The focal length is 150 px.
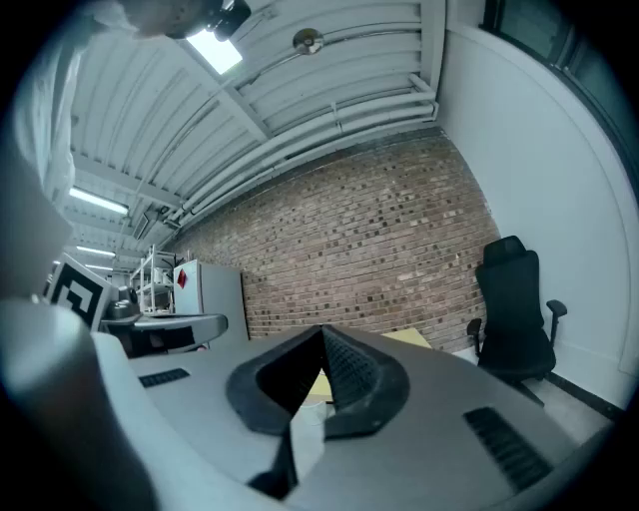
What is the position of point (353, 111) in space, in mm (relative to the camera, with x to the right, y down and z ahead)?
(294, -1226, 1030)

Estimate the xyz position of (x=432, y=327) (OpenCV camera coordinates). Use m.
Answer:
(0.899, 0.623, 0.962)

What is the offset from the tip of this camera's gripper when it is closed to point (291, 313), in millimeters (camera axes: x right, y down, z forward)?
(-280, 566, 1275)

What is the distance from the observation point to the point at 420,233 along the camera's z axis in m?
1.123

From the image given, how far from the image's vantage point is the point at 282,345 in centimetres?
7.3

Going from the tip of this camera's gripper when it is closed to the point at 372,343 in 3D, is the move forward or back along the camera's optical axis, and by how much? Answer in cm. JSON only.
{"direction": "back", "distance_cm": 3.2}

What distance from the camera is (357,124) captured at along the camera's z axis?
117.4 centimetres

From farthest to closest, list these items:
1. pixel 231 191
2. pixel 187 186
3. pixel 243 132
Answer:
pixel 187 186
pixel 231 191
pixel 243 132

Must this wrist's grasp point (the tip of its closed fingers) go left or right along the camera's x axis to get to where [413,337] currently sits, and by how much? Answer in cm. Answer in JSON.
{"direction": "right", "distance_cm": 54.9}

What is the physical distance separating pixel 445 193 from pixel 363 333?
1594mm

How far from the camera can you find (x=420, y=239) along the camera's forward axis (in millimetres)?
1116

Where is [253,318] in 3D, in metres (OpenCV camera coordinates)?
(-0.754, 0.769, 1.516)

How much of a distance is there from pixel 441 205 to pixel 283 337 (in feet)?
5.083

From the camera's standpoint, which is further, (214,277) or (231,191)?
(231,191)

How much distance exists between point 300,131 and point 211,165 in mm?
1450

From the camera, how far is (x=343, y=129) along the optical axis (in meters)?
1.224

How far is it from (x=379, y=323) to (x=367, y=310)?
5.79 inches

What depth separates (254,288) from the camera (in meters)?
1.574

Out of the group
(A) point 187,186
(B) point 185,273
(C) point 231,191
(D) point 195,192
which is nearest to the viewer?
(B) point 185,273

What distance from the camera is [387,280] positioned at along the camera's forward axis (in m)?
1.156

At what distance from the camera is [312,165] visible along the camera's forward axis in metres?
1.609

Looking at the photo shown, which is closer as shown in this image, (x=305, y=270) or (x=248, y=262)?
(x=305, y=270)

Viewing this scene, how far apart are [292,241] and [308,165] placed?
92.6 cm

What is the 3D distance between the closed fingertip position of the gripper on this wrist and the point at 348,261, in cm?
121.1

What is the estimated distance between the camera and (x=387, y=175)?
4.242ft

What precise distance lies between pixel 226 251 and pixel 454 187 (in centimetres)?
269.9

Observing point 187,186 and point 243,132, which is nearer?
point 243,132
